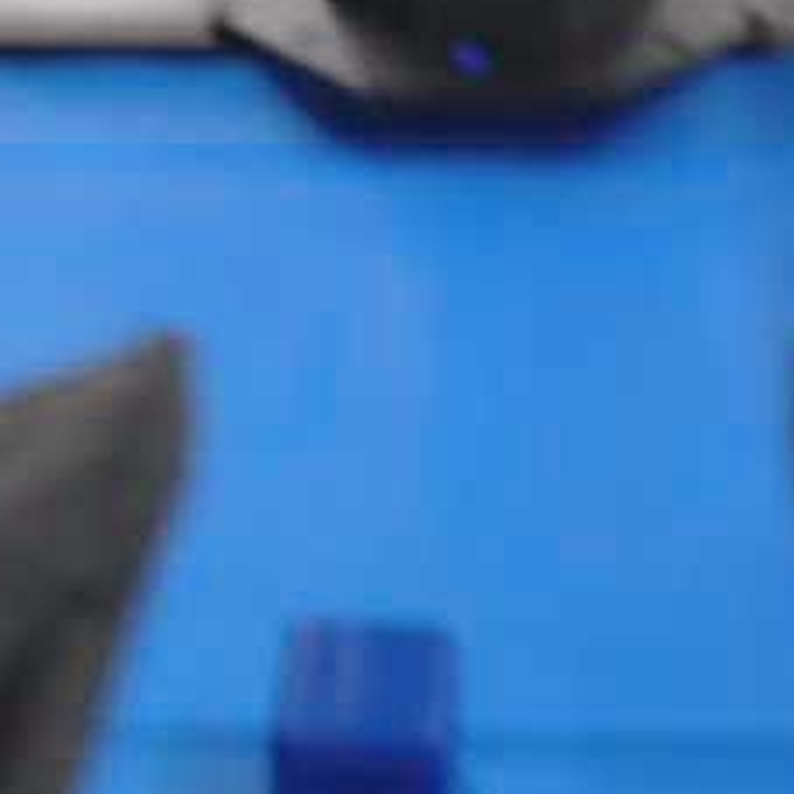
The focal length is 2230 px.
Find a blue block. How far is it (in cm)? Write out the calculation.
Position in the image: (365, 743)
Edge pixels: (271, 752), (452, 752)
Size in the image = 452 - 271 = 181 px
True size ≈ 3.9 cm
Distance = focal length × true size / size in the image = 2230 × 3.9 / 181 = 48.0 cm
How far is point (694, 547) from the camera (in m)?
0.593
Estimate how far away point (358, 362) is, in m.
0.660
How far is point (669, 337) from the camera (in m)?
0.672
